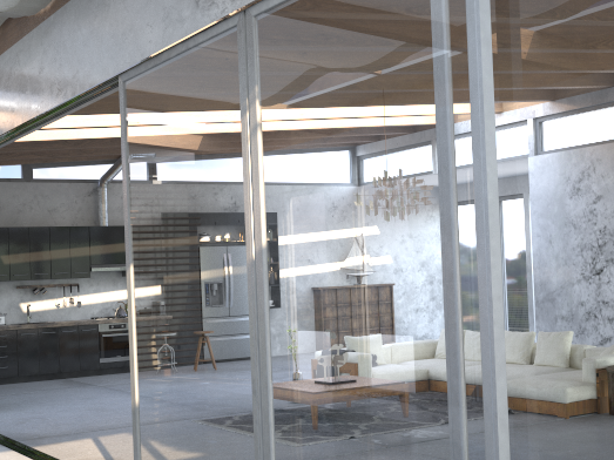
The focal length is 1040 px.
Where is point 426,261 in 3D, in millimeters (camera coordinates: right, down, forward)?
(452, 117, 3908)

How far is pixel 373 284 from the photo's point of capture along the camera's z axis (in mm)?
4235

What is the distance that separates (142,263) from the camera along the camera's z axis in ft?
21.4

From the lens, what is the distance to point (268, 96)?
5027 millimetres

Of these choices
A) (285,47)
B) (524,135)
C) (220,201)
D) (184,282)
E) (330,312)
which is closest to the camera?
(524,135)

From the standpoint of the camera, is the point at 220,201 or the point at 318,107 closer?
the point at 318,107

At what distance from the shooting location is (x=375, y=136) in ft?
13.8

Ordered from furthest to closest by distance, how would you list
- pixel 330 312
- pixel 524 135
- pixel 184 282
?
pixel 184 282 > pixel 330 312 > pixel 524 135

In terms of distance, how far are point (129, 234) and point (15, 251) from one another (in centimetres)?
983

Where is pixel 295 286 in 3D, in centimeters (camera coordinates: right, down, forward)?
(-5, 26, 482)

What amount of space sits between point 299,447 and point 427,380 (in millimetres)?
1108

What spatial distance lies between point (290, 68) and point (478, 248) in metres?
1.60

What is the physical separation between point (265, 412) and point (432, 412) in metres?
1.39

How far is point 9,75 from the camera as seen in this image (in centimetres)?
913

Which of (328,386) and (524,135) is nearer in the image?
(524,135)

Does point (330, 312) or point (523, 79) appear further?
point (330, 312)

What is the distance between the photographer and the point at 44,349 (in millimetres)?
15863

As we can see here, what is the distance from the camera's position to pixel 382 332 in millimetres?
4184

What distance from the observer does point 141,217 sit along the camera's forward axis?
6536 millimetres

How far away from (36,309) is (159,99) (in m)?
10.9

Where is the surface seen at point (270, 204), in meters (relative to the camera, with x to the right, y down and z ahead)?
(-0.17, -0.12, 5.02)

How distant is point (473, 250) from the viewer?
365cm

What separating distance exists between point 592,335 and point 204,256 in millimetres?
2861
